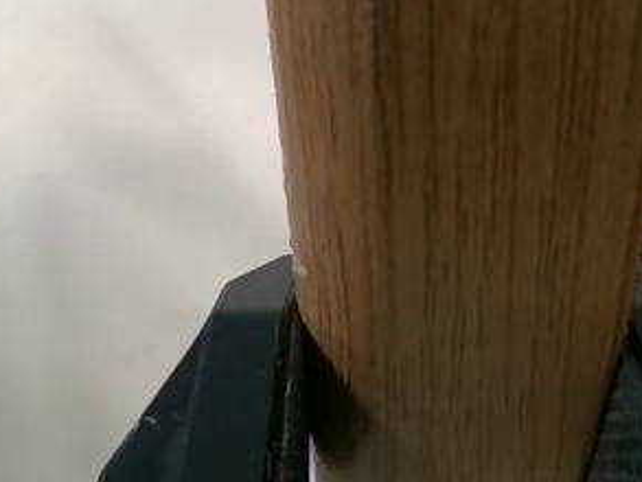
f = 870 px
Operator: Tell me how far into the scene the point at (397,288) sits, measured from the camera. [inches]
Robot: It's about 2.6 inches away.
Operator: What's the camera's distance to the point at (204,419)? [inches]
Robot: Its depth is about 2.6 inches.
Operator: The point at (239,329) — depth? [inches]
Robot: Estimated at 2.8 inches.
Operator: Depth reading at the point at (321,285)? [inches]
Robot: I'd say 2.7 inches.
Operator: Tell me how far into the scene the point at (255,288) sits, measured from the camera. [inches]
Robot: It's about 3.1 inches away.
Operator: Distance of the point at (239,329) relative to the point at (397,288)? [inches]
Robot: About 0.6 inches.
Operator: How much distance separates the camera from the point at (548,406)? [inches]
Robot: About 2.9 inches from the camera.
Operator: So how far away from us is the point at (104,334) in this picture? [inches]
Robot: The point at (104,334) sits about 8.5 inches away.
